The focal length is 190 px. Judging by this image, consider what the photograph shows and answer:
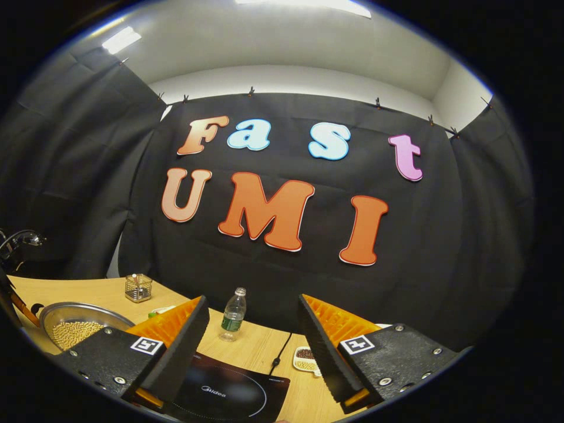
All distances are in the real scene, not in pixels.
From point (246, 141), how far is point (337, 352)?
893mm

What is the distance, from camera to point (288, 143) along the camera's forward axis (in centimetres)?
78.6

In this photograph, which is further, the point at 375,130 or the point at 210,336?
the point at 375,130

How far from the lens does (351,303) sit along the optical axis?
60.8 cm

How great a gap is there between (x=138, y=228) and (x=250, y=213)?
610 millimetres

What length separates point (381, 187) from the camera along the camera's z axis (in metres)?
0.695

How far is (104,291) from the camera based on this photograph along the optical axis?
1.425 ft

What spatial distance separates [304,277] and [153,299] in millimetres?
585

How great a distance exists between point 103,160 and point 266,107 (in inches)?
37.32

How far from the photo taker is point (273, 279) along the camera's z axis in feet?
2.184

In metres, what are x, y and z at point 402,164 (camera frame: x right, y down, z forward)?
(0.536, -0.240, 0.708)

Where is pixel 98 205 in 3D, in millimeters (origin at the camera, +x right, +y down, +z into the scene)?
(-957, -73, 681)

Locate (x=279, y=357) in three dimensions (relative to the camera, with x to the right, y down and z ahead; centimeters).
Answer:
(1.8, 43.6, 37.7)

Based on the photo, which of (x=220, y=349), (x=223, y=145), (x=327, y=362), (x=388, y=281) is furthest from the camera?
(x=223, y=145)

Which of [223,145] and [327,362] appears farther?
[223,145]

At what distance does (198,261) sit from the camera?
0.728 meters

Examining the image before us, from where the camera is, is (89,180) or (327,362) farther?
(89,180)

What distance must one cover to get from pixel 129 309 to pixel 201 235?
452 millimetres

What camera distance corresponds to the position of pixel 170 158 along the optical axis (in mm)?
886

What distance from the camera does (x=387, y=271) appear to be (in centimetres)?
62.0

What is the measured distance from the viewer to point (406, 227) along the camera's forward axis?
0.648 meters

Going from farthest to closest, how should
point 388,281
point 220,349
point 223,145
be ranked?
point 223,145 → point 388,281 → point 220,349

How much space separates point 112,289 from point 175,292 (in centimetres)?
28.9
